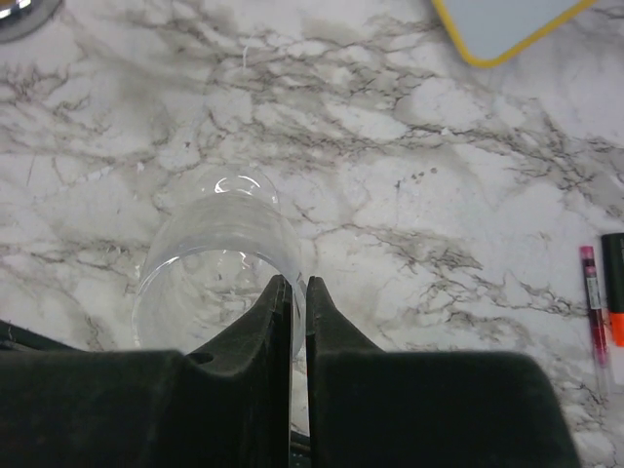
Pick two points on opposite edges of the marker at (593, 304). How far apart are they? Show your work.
Actual span ≈ 14.7 cm
Edge pixels: (585, 245), (606, 395)
Span in the image = sqrt((606 - 585)^2 + (395 - 245)^2) = 151 px
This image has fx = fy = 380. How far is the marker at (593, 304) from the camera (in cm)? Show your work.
Depth = focal length * actual span / span in the image = 380 * 14.7 / 151 = 37.0 cm
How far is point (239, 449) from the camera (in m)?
0.062
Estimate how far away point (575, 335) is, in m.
0.362
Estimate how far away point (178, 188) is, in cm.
34.3
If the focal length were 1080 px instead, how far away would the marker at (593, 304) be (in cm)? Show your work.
Depth = focal length * actual span / span in the image = 1080 * 14.7 / 151 = 105.1 cm
